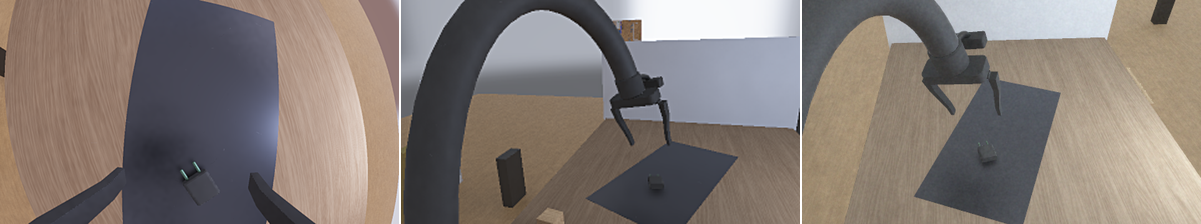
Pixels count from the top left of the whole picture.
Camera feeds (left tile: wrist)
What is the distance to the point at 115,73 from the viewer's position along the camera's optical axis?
22.1 centimetres

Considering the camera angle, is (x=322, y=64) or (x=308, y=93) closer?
(x=308, y=93)

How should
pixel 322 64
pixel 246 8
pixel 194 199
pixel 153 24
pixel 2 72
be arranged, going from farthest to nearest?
pixel 2 72, pixel 322 64, pixel 246 8, pixel 153 24, pixel 194 199

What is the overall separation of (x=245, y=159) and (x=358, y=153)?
358 millimetres

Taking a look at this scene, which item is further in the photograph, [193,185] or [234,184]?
[234,184]

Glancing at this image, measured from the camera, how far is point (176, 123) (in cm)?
23.2

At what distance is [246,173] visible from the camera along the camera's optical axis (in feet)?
0.811

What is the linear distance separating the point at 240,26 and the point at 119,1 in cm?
20.7

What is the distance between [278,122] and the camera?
0.881 ft

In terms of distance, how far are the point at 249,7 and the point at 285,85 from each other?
161 millimetres

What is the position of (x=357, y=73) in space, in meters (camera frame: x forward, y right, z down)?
(1.707, 2.163, -0.533)

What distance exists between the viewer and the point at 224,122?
0.248 m

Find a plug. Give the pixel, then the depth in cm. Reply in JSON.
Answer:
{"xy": [200, 185], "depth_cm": 21.4}

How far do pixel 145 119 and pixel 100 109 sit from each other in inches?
2.56

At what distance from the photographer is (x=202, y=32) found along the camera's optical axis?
25.5cm

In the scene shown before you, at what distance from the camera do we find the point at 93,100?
210 mm

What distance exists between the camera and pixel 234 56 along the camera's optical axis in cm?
26.3

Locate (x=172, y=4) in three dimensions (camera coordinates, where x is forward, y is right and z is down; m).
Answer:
(0.250, -0.043, -0.176)
